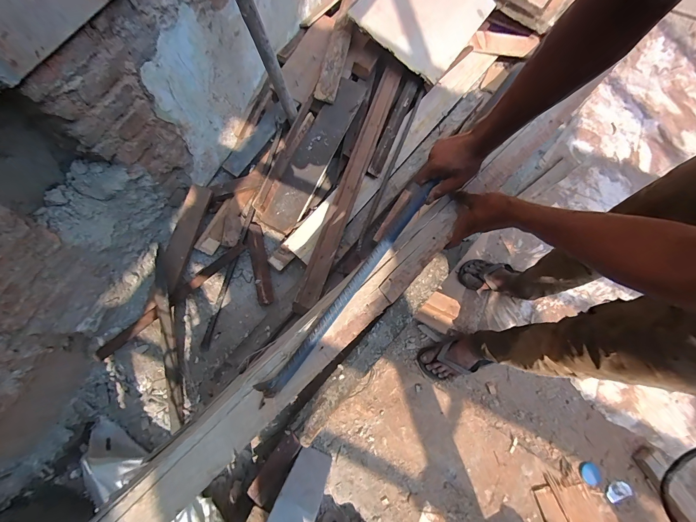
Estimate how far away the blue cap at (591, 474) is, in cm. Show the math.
Edge pixels: (590, 461), (590, 486)
Actual size ≈ 7.1 cm
Size in the image = 486 − 461 = 25 px
Focal length ≈ 300 px
Distance = focal length × actual size / size in the image = 300 × 7.1 / 25 = 85.2 cm
